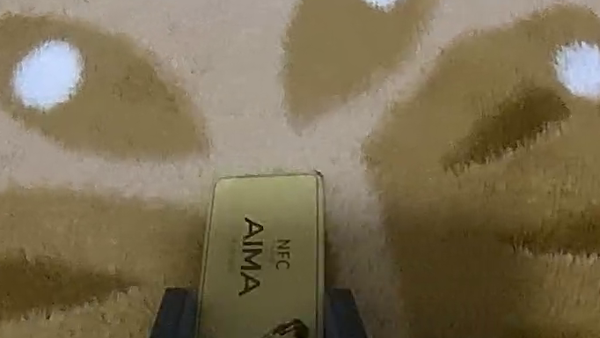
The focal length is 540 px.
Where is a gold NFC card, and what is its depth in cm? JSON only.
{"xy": [265, 252], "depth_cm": 13.0}
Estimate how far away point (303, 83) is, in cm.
15.8
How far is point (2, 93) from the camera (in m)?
0.163
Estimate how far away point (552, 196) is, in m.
0.131
